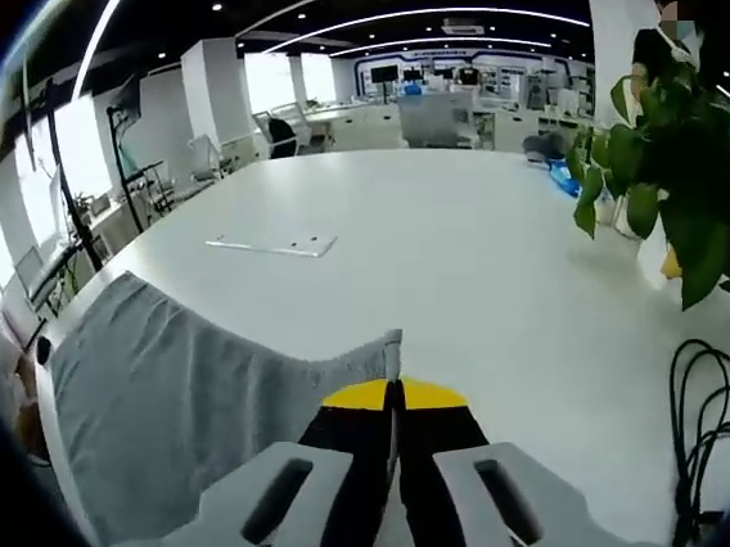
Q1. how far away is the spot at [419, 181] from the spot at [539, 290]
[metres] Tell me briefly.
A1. Just about 0.38 m.

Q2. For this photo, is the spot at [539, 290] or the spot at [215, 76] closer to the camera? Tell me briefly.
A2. Should be the spot at [539, 290].

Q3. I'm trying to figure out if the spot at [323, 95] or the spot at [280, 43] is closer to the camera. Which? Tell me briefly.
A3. Closer: the spot at [280, 43]

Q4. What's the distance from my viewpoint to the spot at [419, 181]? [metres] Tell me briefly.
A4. Looks like 0.55 m.

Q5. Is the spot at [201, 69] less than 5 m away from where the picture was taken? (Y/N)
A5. Y.

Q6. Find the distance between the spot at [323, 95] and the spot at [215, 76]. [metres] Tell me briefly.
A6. Roughly 3.12 m in a straight line.

